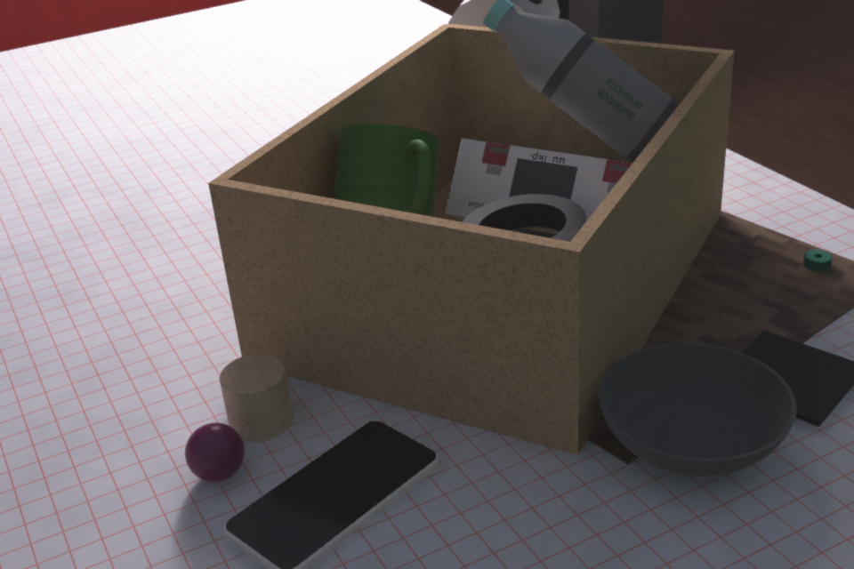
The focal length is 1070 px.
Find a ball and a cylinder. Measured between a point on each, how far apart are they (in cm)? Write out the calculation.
Ball: at (214, 452), depth ≈ 75.5 cm
Cylinder: at (257, 396), depth ≈ 79.4 cm
Offset in the image plane ≈ 4.2 cm
Depth offset = 79.4 − 75.5 = 3.9 cm
Distance = √(offset in the image plane² + depth offset²) = √(4.2² + 3.9²) = 5.7 cm
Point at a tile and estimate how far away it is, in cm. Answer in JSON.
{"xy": [806, 373], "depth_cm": 83.0}
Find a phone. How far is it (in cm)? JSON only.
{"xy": [331, 497], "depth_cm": 74.5}
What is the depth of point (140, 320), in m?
0.98
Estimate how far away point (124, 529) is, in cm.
74.4
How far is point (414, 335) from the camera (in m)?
0.79
